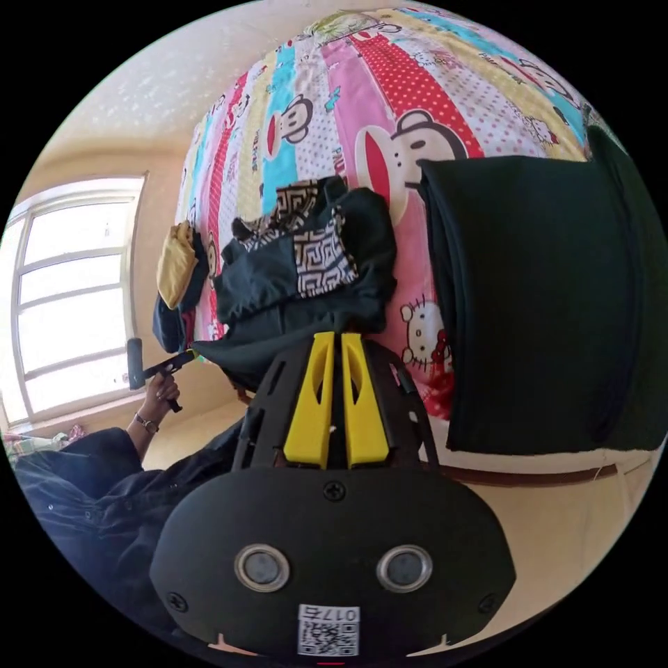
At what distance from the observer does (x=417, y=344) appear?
0.804 feet

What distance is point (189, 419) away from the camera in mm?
1409

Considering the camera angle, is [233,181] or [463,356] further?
[233,181]

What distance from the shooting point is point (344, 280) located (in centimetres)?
27.1

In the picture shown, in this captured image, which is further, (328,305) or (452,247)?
(328,305)

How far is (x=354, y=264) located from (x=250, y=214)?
14.67 inches

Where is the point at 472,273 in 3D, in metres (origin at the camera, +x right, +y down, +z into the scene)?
(0.123, -0.060, 0.145)

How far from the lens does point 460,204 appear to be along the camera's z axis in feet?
0.46

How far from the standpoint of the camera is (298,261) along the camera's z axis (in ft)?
1.06

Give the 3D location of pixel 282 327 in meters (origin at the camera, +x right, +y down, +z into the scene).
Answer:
(-0.106, -0.025, 0.380)

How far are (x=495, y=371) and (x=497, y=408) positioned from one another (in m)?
0.04

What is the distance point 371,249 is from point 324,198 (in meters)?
0.16

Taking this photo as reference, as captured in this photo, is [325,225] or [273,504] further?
[325,225]

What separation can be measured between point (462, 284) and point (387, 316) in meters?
0.12

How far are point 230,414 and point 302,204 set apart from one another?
179.4 cm

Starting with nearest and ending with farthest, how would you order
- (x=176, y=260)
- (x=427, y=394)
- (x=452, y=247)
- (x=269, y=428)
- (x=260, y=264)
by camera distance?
(x=269, y=428) < (x=452, y=247) < (x=427, y=394) < (x=260, y=264) < (x=176, y=260)

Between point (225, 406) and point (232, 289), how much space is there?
167.7 centimetres

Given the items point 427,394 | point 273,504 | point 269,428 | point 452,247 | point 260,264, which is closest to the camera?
point 273,504

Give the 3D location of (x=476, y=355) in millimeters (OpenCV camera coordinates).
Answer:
(130, 14, 152)

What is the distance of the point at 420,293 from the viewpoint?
236mm

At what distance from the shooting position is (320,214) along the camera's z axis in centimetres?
30.3

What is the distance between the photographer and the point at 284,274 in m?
0.34

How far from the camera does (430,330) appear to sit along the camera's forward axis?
0.23 m
